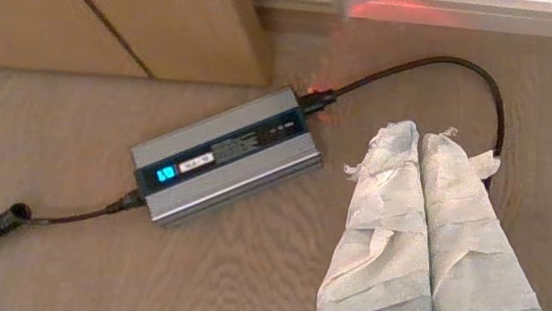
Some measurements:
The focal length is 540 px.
the point at x=157, y=92 camera range	0.829 metres
the point at x=524, y=116 depth from viewpoint	0.736 metres
the point at x=478, y=95 depth	0.757 metres
the point at x=250, y=17 camera distance	0.673 metres
the point at x=301, y=150 vs the point at x=43, y=138 closest	the point at x=301, y=150
range to the point at x=80, y=49	0.754 metres
